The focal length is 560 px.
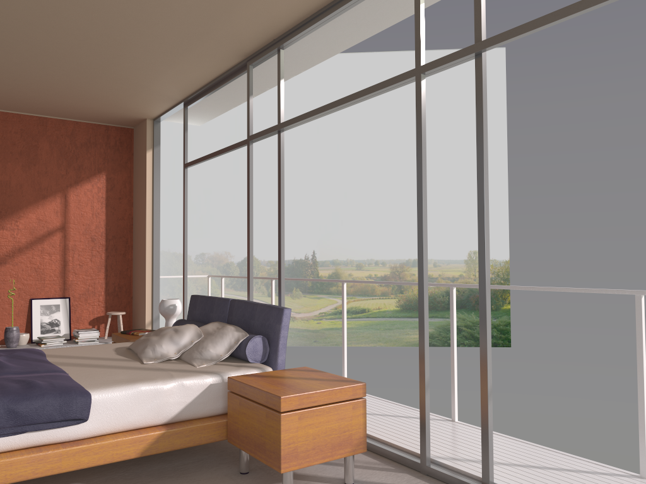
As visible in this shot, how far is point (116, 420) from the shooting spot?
307cm

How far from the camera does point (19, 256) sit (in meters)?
6.96

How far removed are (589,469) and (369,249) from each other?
2081cm

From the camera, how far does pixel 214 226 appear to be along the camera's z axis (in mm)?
24520

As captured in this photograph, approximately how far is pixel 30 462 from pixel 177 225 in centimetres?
2251

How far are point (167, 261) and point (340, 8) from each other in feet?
71.8

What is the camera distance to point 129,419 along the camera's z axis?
10.2 ft

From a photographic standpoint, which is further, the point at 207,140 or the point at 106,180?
the point at 207,140

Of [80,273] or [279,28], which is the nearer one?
[279,28]

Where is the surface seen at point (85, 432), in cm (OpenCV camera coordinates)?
(-126, 101, 298)

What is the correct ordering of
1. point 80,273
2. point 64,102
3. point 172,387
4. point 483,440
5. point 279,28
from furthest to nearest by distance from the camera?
1. point 80,273
2. point 64,102
3. point 279,28
4. point 172,387
5. point 483,440

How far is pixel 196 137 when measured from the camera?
24735 millimetres

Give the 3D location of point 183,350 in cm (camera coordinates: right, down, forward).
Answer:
(-98, 76, 392)

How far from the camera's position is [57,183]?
23.8ft

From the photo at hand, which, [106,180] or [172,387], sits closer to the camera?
[172,387]

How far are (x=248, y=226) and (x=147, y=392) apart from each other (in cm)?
223

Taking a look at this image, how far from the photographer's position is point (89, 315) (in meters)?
7.41

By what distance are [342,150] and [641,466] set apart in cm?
2180

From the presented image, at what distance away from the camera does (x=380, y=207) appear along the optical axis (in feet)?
78.6

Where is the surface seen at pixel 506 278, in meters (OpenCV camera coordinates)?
(7.68, 1.52, 23.43)

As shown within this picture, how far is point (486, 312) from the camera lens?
9.75 feet

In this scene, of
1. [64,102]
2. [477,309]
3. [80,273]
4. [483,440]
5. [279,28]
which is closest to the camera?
[483,440]

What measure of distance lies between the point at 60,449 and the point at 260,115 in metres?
22.7
